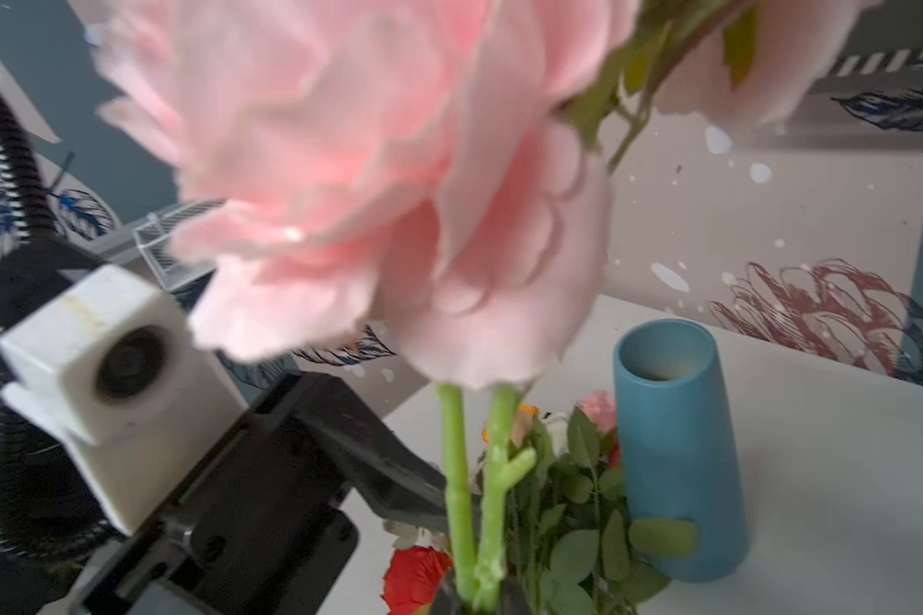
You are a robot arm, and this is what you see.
- If air were blown at the teal cylinder vase from the outside inward toward the photo's middle, which way would the teal cylinder vase be pushed, right or left?
- left
- Which half of the photo could be discarded by mistake without losing the teal cylinder vase, left or right?
- left
- Suppose you skip the pink flower at <354, 68> except when it is nearer the camera than the teal cylinder vase. Do you skip the pink flower at <354, 68>?
- no
- If the teal cylinder vase and the pink flower at <354, 68> swapped places, would the teal cylinder vase look bigger to the camera afterward?
- yes
- Suppose the image is rotated 180 degrees. Which of the teal cylinder vase or the pink flower at <354, 68> would end up nearer the bottom edge?
- the pink flower
- Cutting away the image from the top down, is the teal cylinder vase gone before the pink flower at <354, 68>?
- no
